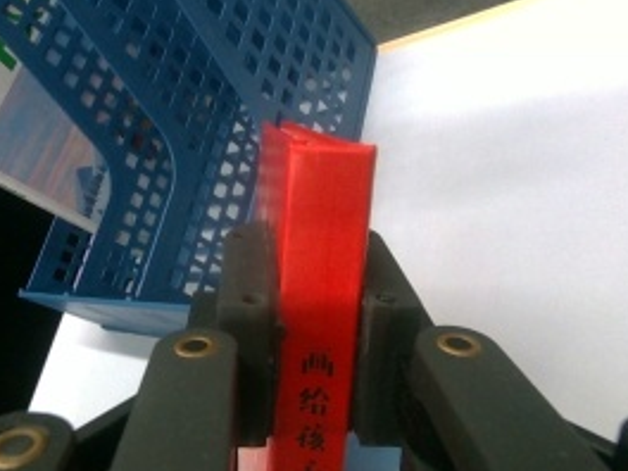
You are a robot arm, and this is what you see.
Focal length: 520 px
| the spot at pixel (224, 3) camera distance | 285 millimetres |
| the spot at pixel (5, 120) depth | 340 millimetres |
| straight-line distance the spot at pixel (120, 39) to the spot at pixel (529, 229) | 274 millimetres |
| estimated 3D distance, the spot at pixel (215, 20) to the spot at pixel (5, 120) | 177 millimetres |
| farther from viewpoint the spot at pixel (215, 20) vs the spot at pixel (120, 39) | the spot at pixel (120, 39) |
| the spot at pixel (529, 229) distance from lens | 299 millimetres |
